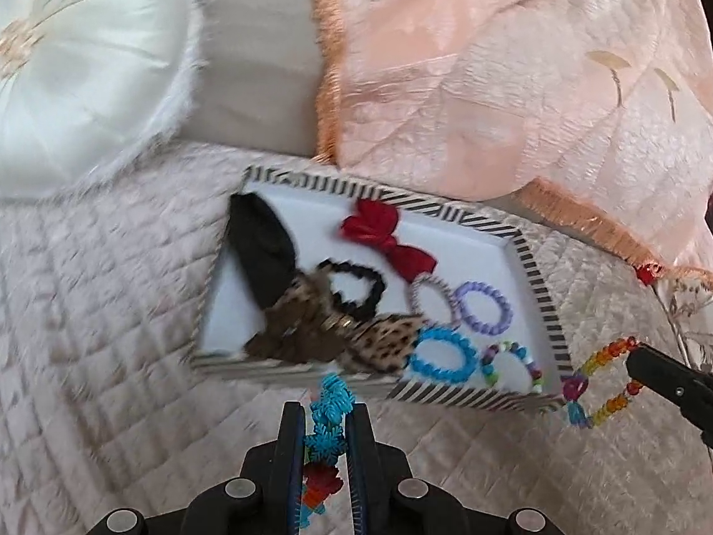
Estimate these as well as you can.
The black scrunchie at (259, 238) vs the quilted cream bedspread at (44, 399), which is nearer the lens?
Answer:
The quilted cream bedspread.
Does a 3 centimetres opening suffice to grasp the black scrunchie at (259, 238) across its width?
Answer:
No.
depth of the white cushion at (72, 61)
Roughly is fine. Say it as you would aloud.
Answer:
Twenty-six centimetres.
